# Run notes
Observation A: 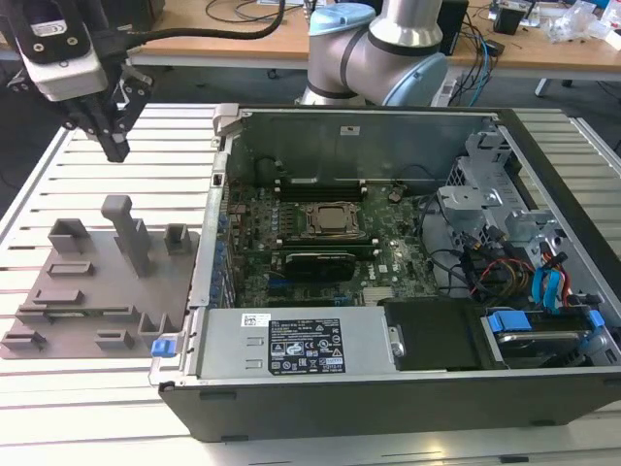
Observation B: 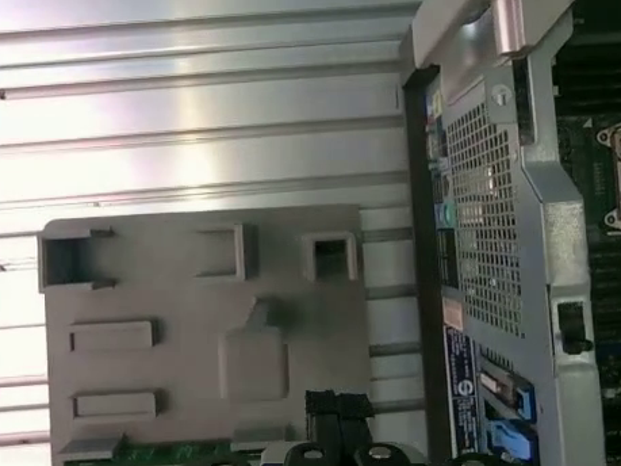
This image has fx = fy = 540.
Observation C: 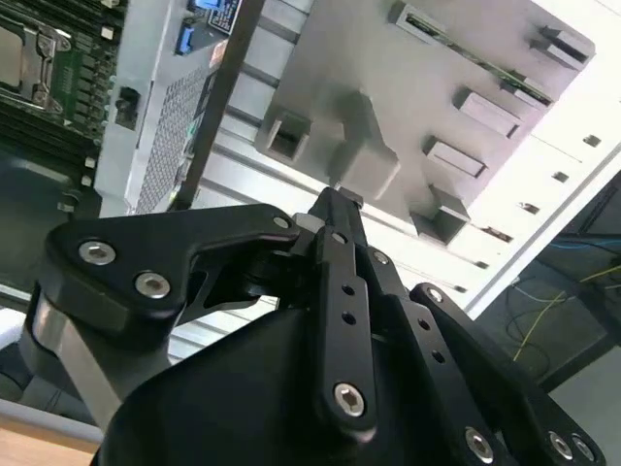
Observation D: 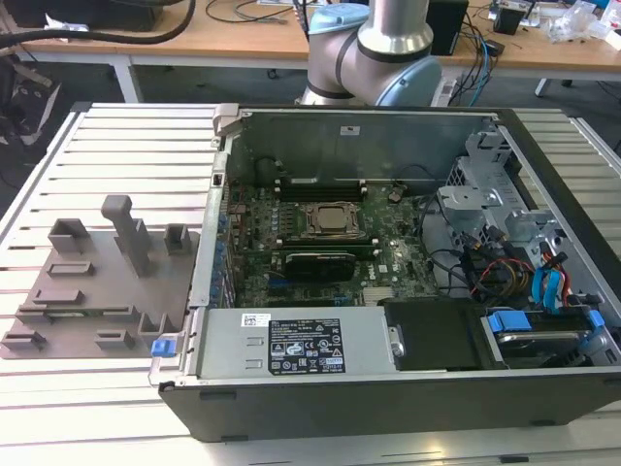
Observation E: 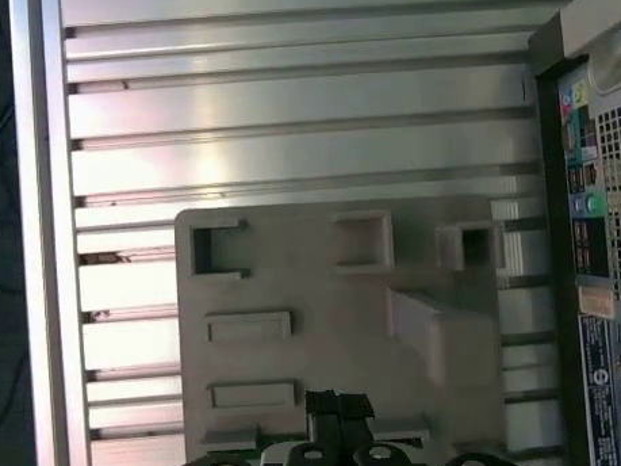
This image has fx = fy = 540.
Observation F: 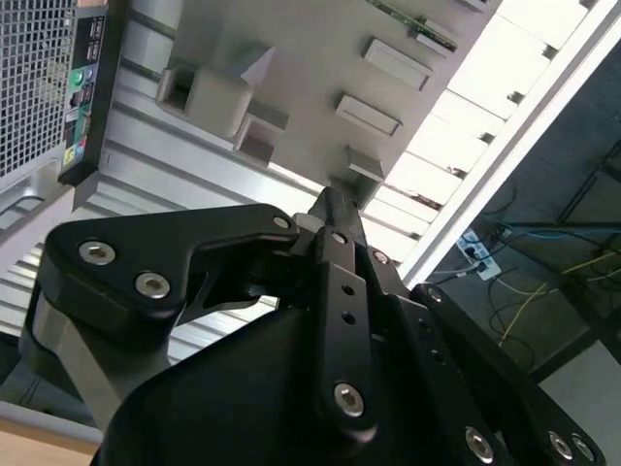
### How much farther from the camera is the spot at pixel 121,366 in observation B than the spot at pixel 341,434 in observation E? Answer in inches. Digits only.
8.9

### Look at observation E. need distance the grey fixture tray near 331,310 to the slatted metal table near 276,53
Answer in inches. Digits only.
7.1

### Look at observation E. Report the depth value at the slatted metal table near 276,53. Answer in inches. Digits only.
14.5

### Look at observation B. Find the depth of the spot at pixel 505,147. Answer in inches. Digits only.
9.4

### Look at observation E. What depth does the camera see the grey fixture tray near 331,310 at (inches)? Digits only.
14.2

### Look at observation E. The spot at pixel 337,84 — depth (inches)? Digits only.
14.5

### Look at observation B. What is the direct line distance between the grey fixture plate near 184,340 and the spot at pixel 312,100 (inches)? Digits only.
7.3

